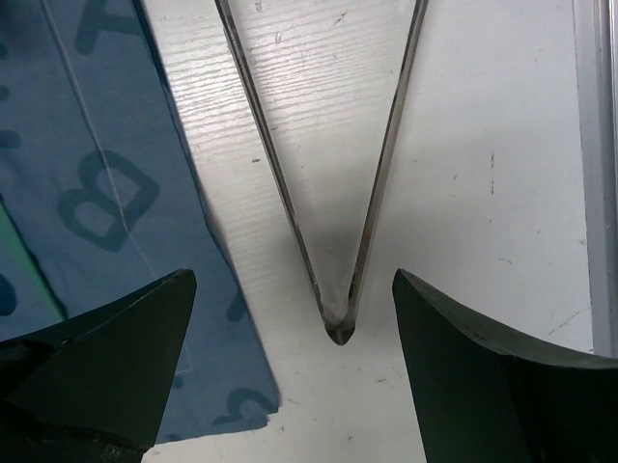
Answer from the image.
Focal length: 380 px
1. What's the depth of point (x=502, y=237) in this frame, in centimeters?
23.9 centimeters
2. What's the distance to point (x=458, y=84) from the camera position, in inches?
8.4 inches
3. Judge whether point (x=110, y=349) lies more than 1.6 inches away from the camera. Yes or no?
Yes
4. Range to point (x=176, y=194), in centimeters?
22.8 centimeters
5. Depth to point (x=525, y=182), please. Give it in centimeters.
22.9 centimeters
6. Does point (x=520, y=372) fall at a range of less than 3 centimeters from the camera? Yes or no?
No
